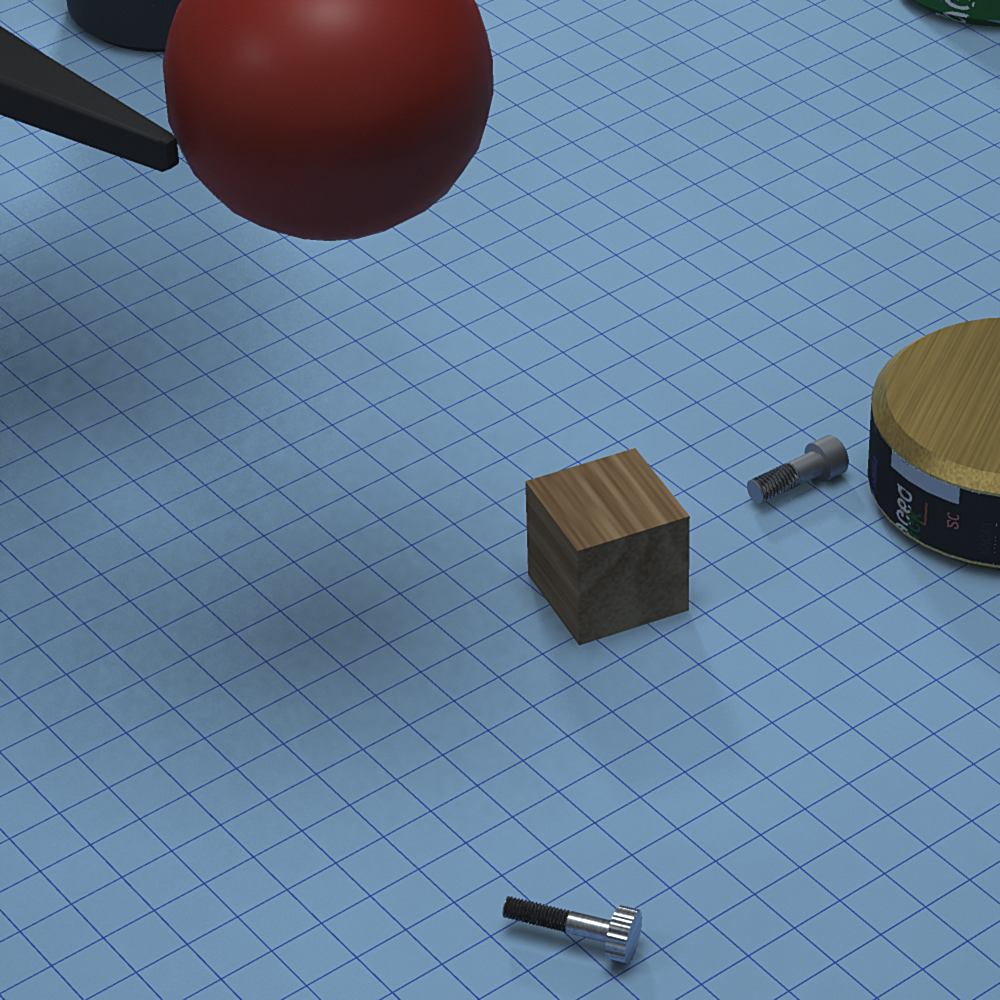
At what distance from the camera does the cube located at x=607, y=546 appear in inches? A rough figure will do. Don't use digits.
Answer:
Thirty-seven inches.
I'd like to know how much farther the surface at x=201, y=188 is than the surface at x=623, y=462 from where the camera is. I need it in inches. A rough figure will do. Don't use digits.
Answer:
Seven inches.
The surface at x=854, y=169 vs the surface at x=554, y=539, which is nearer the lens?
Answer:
The surface at x=554, y=539.
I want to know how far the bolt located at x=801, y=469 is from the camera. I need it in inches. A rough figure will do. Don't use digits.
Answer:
Forty inches.
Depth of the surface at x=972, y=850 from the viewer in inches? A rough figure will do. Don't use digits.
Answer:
Thirty-five inches.
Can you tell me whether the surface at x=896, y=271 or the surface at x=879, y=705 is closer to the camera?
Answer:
The surface at x=879, y=705.
